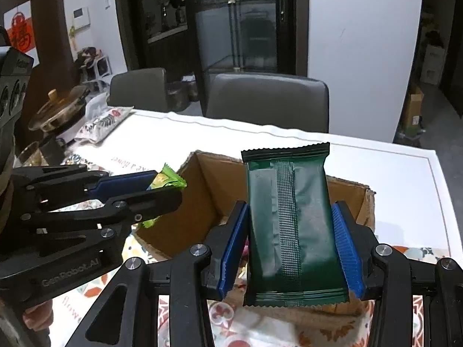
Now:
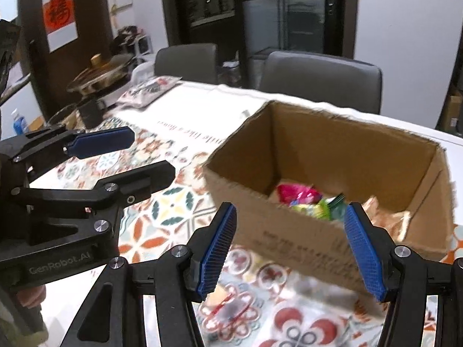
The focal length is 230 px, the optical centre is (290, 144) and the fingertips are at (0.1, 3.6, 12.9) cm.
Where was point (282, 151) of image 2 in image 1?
[217, 192]
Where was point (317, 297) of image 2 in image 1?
[263, 330]
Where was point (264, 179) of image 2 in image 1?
[205, 220]
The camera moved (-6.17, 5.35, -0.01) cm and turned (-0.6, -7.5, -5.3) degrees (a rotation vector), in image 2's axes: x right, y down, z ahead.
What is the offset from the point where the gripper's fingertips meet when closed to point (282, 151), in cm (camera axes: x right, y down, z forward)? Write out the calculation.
In image 1: (217, 192)
Lens distortion: too large to triangulate
Depth by eye ≈ 34.8 cm
Right of the camera = (x - centre x) · depth / focal length = (282 - 290) · 34.8 / 230 = -1.2 cm
Down from the camera = (y - centre y) · depth / focal length = (151 - 144) · 34.8 / 230 = 1.1 cm
Offset = (right, down, depth) - fingertips = (-1.2, 1.1, 34.8) - (0.1, 3.6, 12.9) = (-1.3, -2.5, 21.9) cm
Between the fingers? no
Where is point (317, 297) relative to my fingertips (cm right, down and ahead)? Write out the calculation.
In image 1: (263, 330)
Lens distortion: too large to triangulate
Depth by eye ≈ 23.6 cm
Right of the camera ≈ 3.4 cm
Down from the camera ≈ 18.8 cm
Offset = (right, down, depth) - fingertips = (3.4, 18.8, 23.6) - (0.1, 3.6, 12.9) = (3.3, 15.2, 10.7) cm
Between the fingers? no
